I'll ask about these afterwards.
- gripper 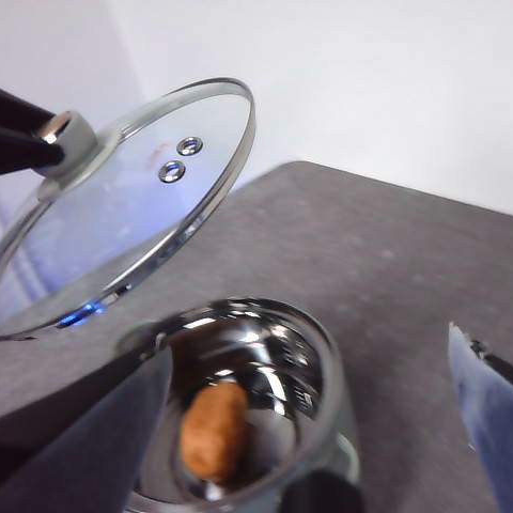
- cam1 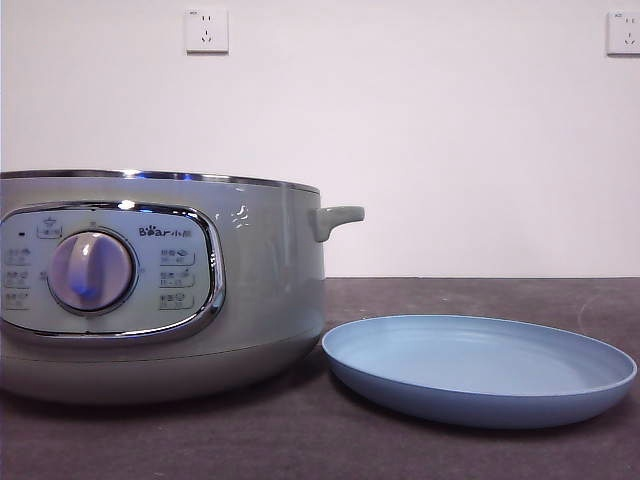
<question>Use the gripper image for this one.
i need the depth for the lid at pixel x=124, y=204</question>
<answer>28.1 centimetres</answer>
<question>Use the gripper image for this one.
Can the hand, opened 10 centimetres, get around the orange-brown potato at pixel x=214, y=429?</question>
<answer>yes</answer>
